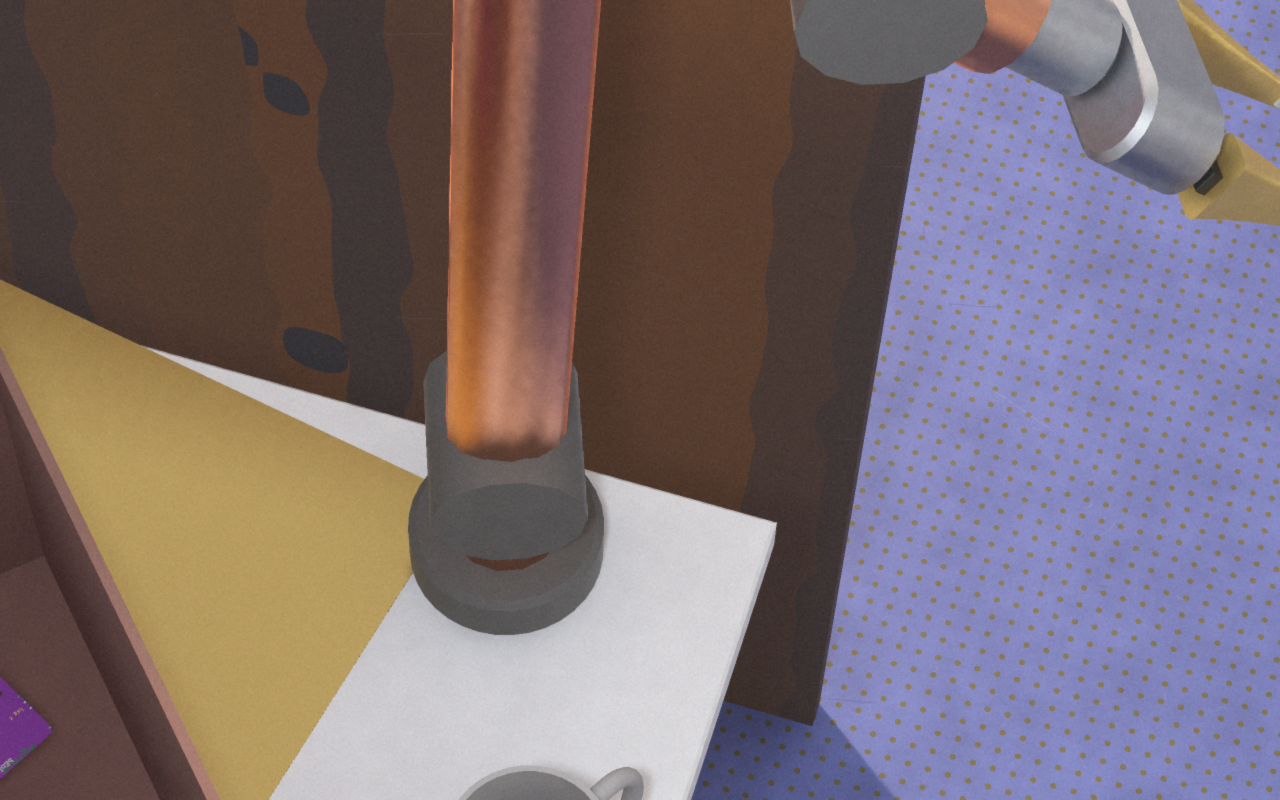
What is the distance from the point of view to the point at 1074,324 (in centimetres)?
261.4

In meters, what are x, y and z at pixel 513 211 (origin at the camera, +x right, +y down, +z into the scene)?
(-0.055, -0.081, 1.369)

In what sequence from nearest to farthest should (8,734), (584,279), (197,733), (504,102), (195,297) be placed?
(504,102)
(8,734)
(197,733)
(584,279)
(195,297)

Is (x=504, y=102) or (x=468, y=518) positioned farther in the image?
(x=468, y=518)

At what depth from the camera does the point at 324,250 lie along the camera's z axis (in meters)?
2.06

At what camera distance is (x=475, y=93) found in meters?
1.31

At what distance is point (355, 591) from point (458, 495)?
0.496 ft

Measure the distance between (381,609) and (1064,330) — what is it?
1.07 m

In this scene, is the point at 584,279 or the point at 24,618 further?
the point at 584,279

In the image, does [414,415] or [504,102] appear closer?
[504,102]

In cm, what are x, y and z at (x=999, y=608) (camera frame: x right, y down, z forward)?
(28.0, 16.3, 247.5)

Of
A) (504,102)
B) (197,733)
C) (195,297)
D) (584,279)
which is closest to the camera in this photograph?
(504,102)

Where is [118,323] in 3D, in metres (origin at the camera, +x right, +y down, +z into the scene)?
(-0.365, -0.053, 2.219)

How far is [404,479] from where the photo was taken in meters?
1.71

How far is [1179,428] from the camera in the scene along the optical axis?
8.414 feet

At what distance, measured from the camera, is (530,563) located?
164.5 cm

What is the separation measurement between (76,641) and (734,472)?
1.985 ft

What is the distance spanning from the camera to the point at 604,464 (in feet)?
7.15

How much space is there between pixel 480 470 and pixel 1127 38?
398 millimetres

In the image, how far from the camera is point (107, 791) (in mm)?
1609

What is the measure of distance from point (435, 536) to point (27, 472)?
0.20 meters

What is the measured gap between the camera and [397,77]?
187.1 centimetres

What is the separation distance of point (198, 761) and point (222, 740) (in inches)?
9.77
